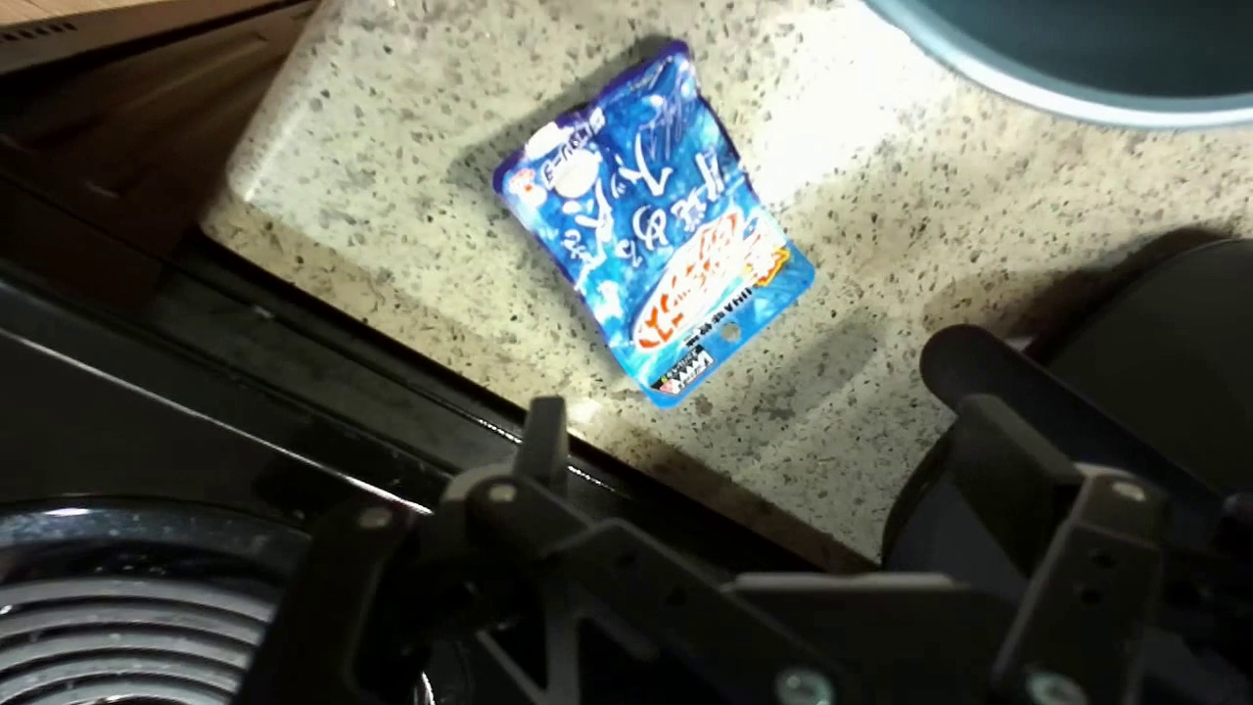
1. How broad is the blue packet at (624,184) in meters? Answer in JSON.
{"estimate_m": 0.07}
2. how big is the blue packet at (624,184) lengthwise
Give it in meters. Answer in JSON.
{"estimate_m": 0.11}
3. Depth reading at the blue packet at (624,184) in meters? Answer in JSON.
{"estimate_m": 0.25}
